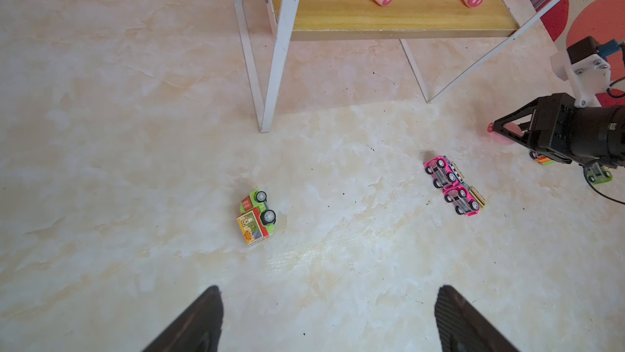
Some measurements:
<question>Along the direction of approach, how far does the green truck at (257, 217) lie ahead of the tips?</question>
<answer>about 14.9 cm</answer>
<question>For alignment with the green truck at (257, 217), would you move the gripper left or right?</question>
<answer>left</answer>
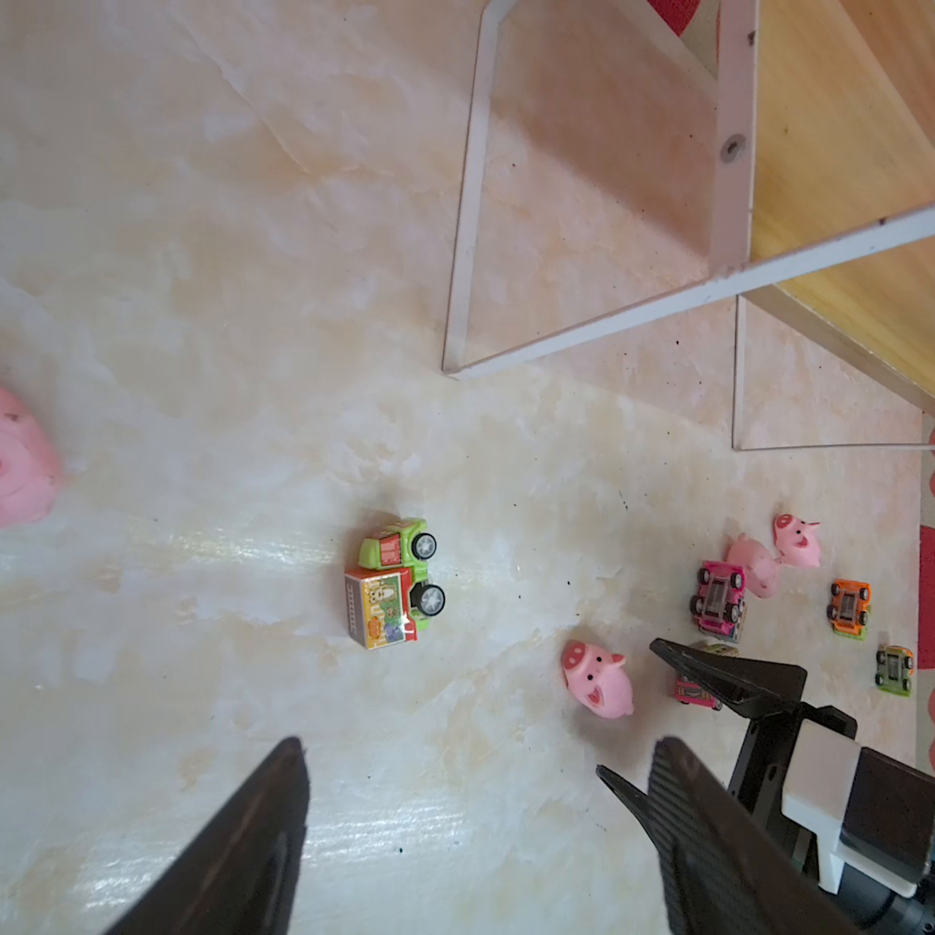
<question>Along the direction of approach, how far does the pink truck at (718, 598) lie ahead of the tips?</question>
<answer>about 24.1 cm</answer>
<question>For alignment with the pink truck at (718, 598), would you move the gripper left or right?</question>
<answer>right</answer>
